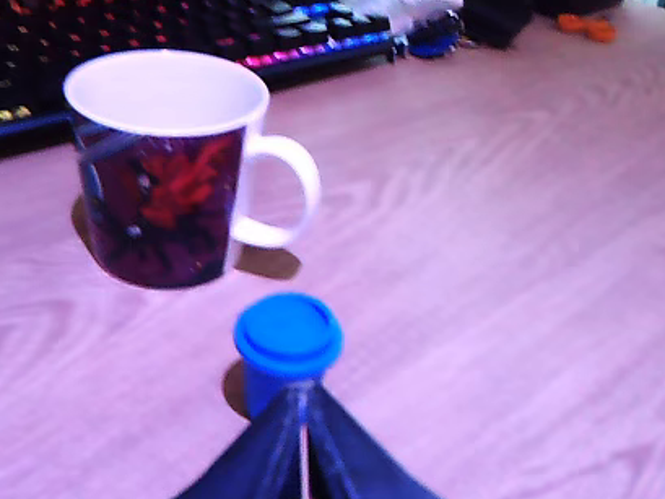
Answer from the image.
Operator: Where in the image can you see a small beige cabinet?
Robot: The camera can't see the small beige cabinet from here.
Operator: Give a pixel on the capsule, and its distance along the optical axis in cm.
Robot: (x=290, y=340), 24.1 centimeters
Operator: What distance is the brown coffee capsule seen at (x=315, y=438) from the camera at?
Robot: No brown coffee capsule in view, so I can't say.
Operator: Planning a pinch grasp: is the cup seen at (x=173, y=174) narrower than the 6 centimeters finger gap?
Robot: no
